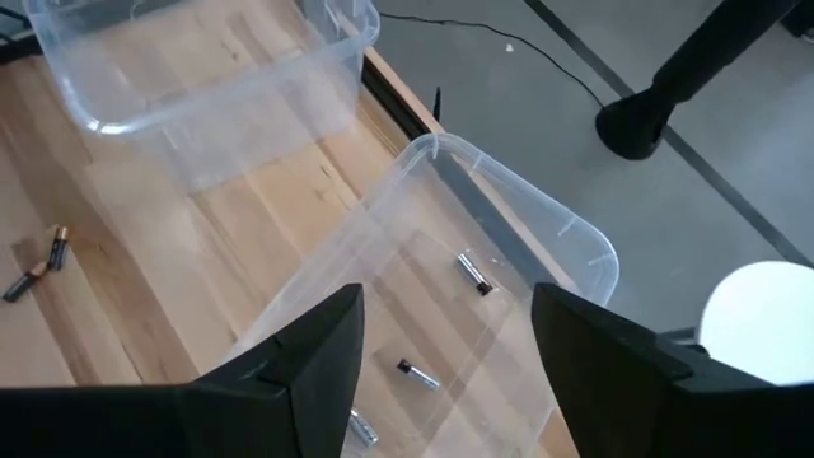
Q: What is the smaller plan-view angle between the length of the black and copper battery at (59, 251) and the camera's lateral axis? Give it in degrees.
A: 85°
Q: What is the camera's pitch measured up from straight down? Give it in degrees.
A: 23°
